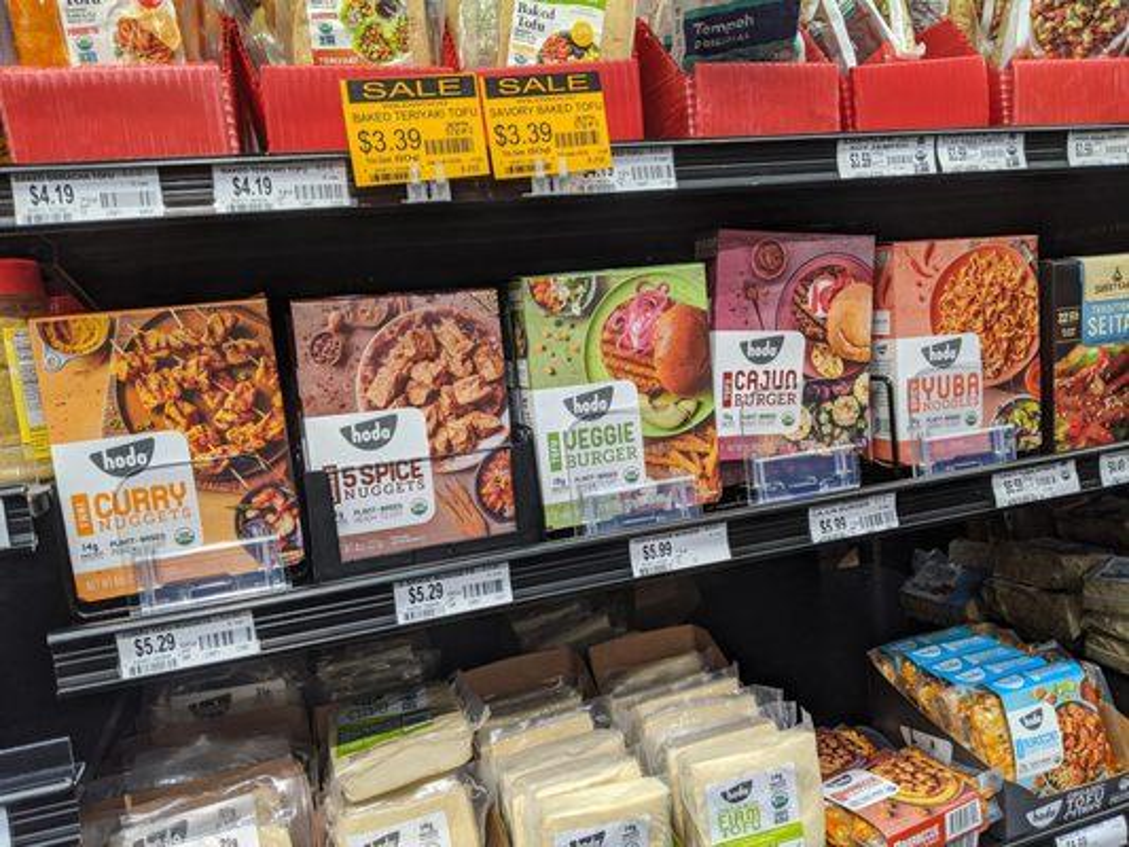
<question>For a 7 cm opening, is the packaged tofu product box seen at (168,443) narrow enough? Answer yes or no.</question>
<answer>No</answer>
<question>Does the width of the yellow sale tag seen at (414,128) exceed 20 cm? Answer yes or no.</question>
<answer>No</answer>
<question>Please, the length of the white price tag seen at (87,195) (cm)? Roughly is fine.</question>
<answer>8</answer>
